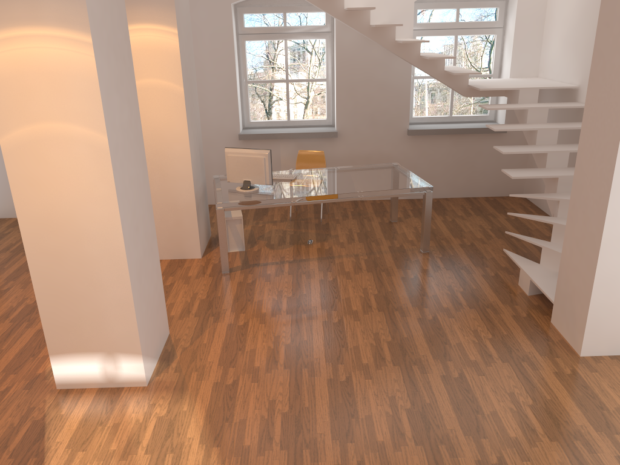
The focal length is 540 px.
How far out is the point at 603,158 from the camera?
11.8 feet

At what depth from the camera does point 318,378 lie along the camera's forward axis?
3.81m

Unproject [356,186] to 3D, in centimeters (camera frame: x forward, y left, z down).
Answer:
(566, -49, -49)

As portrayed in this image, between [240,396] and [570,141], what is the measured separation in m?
4.91

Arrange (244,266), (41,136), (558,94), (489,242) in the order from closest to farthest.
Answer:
(41,136), (244,266), (489,242), (558,94)

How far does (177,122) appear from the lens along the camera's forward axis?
5318 mm

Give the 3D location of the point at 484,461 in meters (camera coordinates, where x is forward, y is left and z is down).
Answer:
(3.05, -0.99, 1.30)

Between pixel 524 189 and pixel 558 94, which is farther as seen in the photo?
pixel 524 189

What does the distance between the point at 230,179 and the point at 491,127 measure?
2.83m

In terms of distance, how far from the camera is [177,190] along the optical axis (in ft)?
18.3

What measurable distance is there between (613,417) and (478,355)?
95 cm

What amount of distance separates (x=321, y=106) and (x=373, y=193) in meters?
4.18

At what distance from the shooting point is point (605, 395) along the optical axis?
3.56m

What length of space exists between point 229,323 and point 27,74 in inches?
95.7

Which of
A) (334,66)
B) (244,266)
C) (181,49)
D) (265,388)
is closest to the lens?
(265,388)

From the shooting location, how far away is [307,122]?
7577 millimetres

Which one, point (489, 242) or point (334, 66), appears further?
point (334, 66)

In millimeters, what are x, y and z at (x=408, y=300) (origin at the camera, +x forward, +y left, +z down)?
(4846, -888, 615)

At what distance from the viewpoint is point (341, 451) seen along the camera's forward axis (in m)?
3.15

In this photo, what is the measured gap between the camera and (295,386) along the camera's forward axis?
12.2 ft

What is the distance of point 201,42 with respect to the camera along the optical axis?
686 centimetres

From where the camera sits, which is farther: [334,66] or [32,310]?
[334,66]

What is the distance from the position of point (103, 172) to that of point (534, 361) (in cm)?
325
